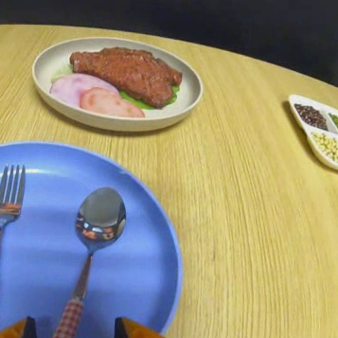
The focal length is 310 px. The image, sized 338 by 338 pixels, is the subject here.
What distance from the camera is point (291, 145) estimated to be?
1.223ft

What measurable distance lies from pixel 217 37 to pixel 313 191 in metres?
0.421

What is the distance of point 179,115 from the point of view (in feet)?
1.028

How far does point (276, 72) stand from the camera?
0.543 m

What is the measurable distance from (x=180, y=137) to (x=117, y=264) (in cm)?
17.5

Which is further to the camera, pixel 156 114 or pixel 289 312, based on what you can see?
pixel 156 114

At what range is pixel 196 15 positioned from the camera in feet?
1.794

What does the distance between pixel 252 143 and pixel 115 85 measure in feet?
0.573

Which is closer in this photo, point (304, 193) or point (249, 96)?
point (304, 193)

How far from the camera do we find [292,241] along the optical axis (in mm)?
272

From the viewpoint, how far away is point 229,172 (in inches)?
12.18

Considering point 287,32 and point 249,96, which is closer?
point 249,96

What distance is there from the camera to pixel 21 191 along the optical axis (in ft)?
0.711

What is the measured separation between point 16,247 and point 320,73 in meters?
0.719

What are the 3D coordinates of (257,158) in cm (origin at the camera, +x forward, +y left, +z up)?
(33.7, -10.0, 1.5)

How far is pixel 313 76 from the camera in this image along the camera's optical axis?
2.085 feet

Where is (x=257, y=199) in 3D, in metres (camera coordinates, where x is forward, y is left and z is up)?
(0.294, -0.088, -0.031)
